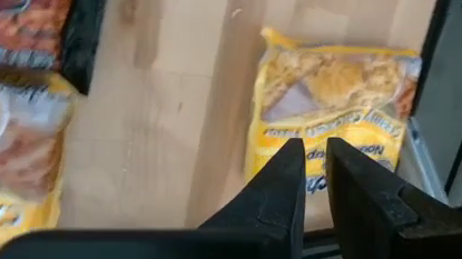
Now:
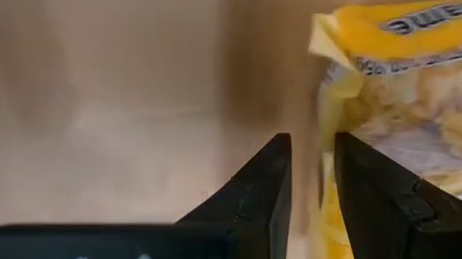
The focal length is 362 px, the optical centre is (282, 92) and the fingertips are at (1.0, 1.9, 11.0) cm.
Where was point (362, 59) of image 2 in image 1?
[278, 45]
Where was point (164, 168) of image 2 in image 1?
[183, 95]
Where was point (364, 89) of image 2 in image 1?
[276, 58]
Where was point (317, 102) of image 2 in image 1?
[256, 67]
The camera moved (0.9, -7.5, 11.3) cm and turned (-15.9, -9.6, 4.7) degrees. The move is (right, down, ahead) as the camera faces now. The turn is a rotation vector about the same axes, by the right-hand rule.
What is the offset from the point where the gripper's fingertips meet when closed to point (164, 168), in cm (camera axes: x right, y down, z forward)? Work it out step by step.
Match in image 1: (183, 95)
Lens distortion: small
With the camera's turn undone = (183, 95) rotated by (15.9, 9.6, -4.7) degrees = (240, -1)
Disparity in y = -1 - 168 = -169 px
Pixels from centre = -1 - 92 = -93 px
Depth = (focal length * move down - pixels from centre * move ahead) / disparity = (362 * (-7.5) - (-93) * 11.3) / (-169) = (-2715 - (-1050.9)) / (-169) = -1664.1 / (-169) = 9.8 cm
Right of the camera = (x - centre x) * depth / focal length = (164 - 282) * 9.8 / 362 = -3.2 cm
Down from the camera = (y - centre y) * depth / focal length = (168 - 92) * 9.8 / 362 = 2.1 cm
From the fingertips = (right, down, depth) - fingertips = (-3.2, 2.1, 9.8) - (1.0, 1.9, 11.0) = (-4.2, 0.2, -1.2) cm
Would closing now pinch that exact spot? maybe
